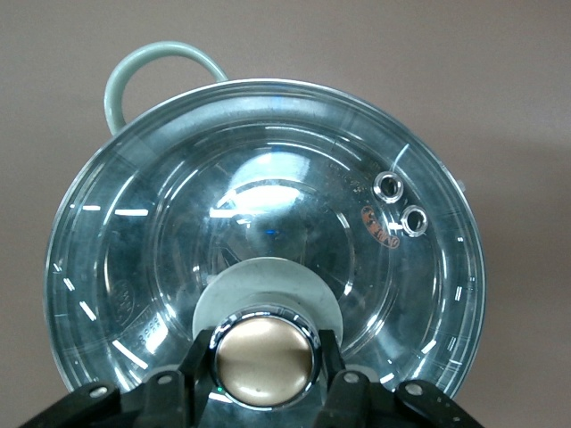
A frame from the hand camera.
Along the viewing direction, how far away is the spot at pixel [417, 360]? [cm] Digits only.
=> 21.2
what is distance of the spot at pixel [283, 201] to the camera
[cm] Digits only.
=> 23.0
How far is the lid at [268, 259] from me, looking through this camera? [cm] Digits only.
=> 17.0
